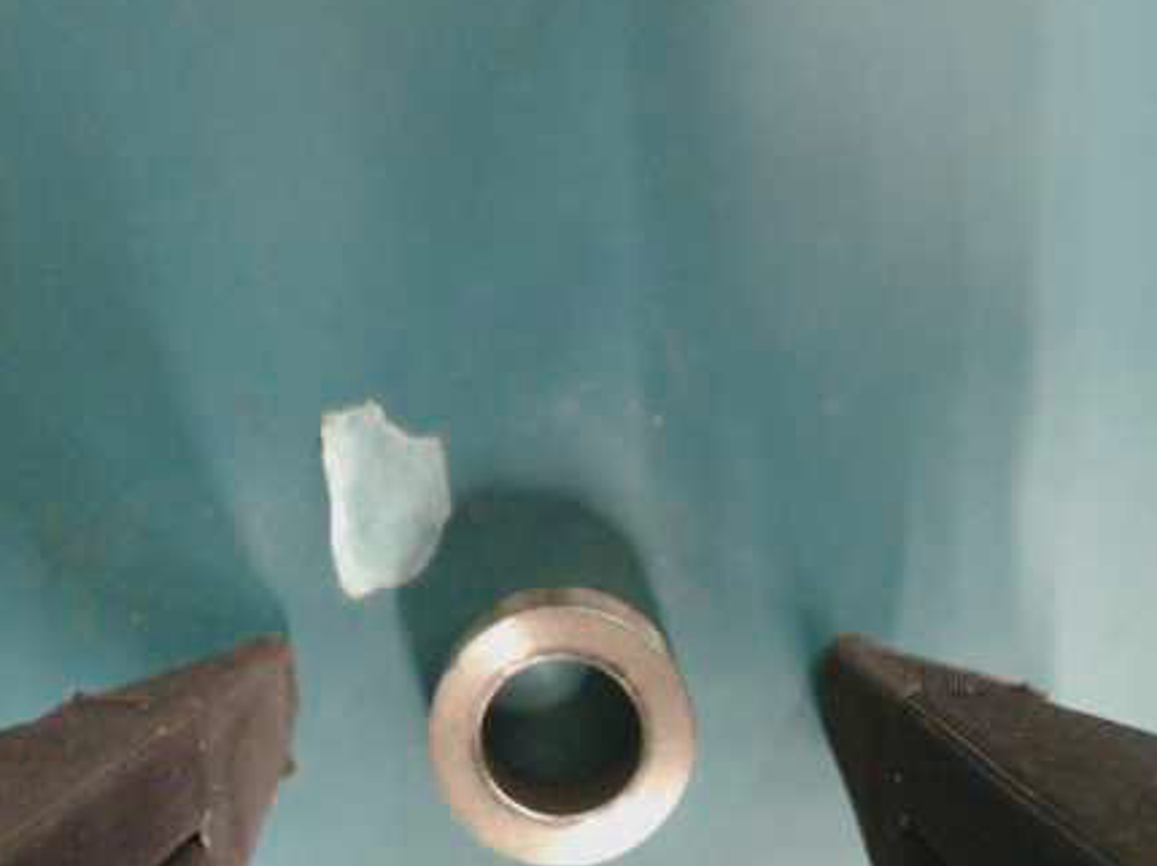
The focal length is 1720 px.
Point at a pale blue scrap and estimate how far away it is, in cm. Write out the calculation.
Pixel: (384, 495)
Endpoints: (379, 402), (397, 587)
Size in pixels = √((397 - 379)² + (587 - 402)²) = 186 px
Physical size ≈ 1.8 cm
Distance from the camera = focal length × physical size / size in pixels = 1720 × 1.8 / 186 = 16.6 cm
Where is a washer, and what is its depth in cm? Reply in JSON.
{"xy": [562, 729], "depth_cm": 16.7}
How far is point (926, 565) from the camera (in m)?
0.166
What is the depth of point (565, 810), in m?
0.160
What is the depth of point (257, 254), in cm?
15.9
